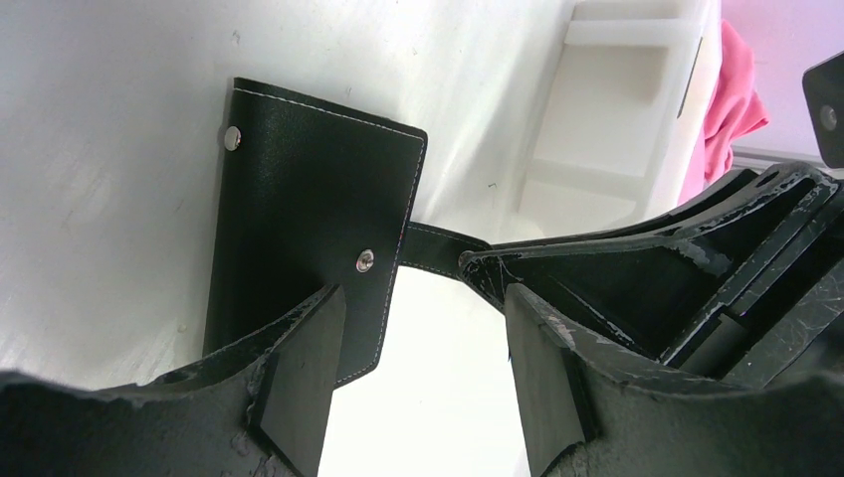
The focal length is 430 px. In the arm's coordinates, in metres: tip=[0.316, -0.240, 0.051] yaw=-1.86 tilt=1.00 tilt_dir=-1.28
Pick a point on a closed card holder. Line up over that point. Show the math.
Closed card holder: at (309, 209)
Spot straight below the gripper: (368, 272)
Gap right in the picture ≈ -0.024 m
Gap up in the picture ≈ 0.031 m
Picture right, in the arm's axes = (cos(yaw), sin(yaw)) = (cos(-1.86), sin(-1.86)) = (-0.285, -0.958)
Picture up, in the arm's axes = (-sin(yaw), cos(yaw)) = (0.958, -0.285)
Move = gap right × picture right + gap up × picture up = -0.024 × (-0.285, -0.958) + 0.031 × (0.958, -0.285) = (0.037, 0.014) m
Target = tip + move = (0.316, -0.240) + (0.037, 0.014) = (0.353, -0.226) m
Length of the move = √(0.037² + 0.014²) = 0.040 m
Lined up before the move (within 0.02 m)? 0.040 ≥ 0.02, so no
